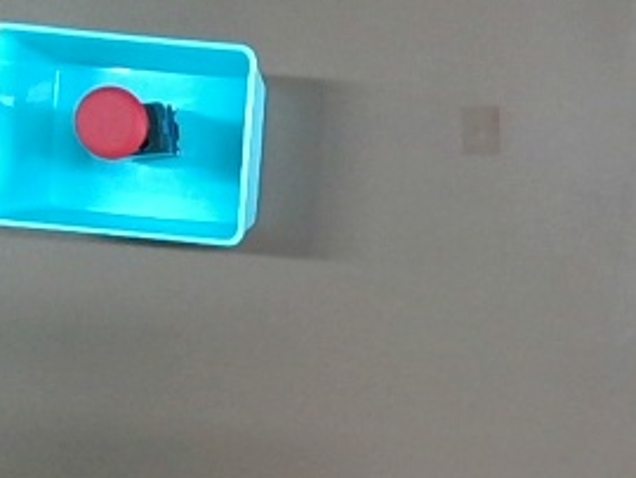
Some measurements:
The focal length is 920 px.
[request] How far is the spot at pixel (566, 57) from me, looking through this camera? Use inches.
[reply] Roughly 22.0 in
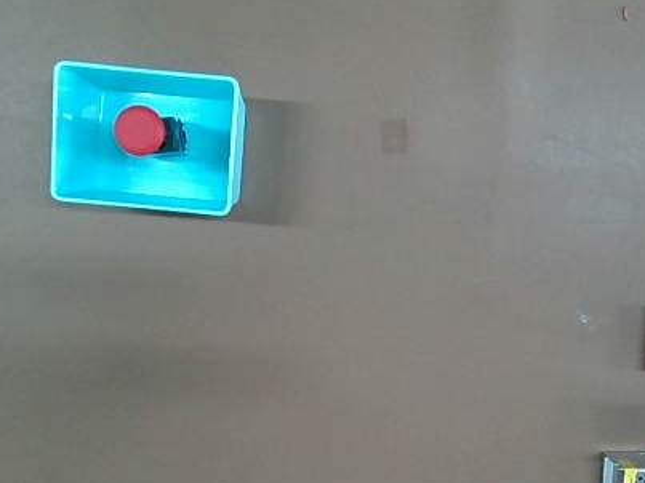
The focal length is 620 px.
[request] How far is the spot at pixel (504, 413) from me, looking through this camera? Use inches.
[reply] Roughly 22.7 in
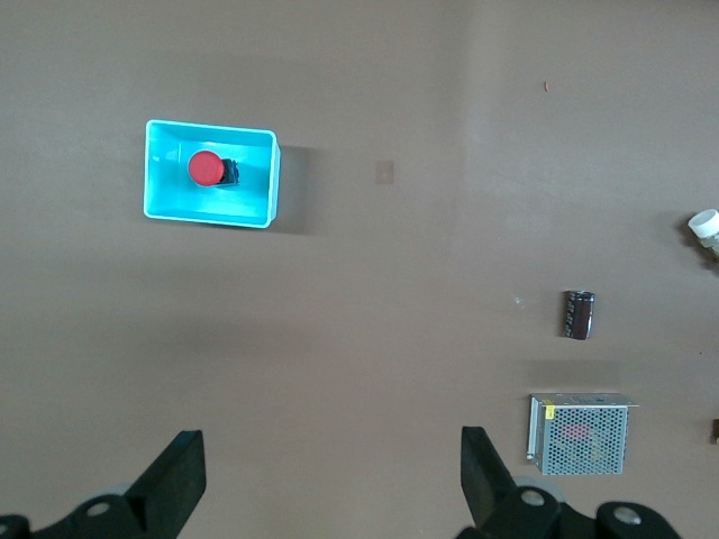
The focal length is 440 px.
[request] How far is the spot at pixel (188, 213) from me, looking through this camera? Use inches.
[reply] Roughly 21.3 in
